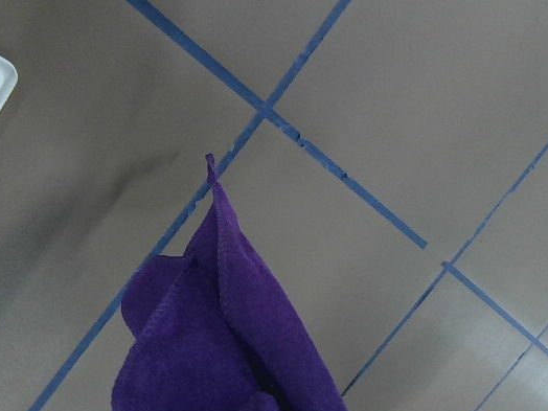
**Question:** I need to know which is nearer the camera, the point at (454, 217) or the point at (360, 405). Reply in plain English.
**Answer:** the point at (454, 217)

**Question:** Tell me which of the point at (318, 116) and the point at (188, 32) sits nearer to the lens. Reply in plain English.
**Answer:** The point at (188, 32) is closest.

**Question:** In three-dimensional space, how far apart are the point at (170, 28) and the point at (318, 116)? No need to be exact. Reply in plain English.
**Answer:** roughly 17cm

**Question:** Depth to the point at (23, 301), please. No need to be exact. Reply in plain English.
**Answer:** It's roughly 40cm from the lens.

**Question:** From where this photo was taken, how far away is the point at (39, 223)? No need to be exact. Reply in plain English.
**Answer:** The depth is 38cm.

